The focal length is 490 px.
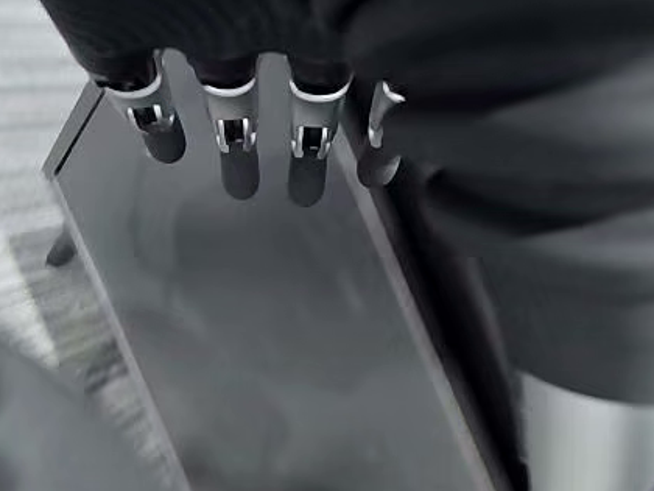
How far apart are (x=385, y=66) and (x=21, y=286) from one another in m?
0.69

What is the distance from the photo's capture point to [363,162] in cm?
15.5

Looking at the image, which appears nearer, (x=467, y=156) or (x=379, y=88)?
(x=467, y=156)

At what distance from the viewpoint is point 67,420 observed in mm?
144

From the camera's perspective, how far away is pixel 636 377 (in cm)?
6.5

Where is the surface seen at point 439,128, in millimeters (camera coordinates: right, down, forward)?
(14, -15, 65)

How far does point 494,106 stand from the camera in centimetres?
5.7

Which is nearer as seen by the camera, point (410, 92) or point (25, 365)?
point (410, 92)

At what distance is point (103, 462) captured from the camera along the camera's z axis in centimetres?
14.1

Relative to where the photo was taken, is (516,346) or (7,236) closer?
(516,346)

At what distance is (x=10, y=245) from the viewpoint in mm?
618

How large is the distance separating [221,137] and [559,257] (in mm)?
120

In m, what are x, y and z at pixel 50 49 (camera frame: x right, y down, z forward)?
(-0.411, -0.291, 0.709)

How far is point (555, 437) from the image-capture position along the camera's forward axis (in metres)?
0.08

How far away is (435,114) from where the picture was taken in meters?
0.06

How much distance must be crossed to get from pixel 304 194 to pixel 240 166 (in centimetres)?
2.5

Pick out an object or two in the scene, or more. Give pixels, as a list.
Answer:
- dark flat panel [284,371]
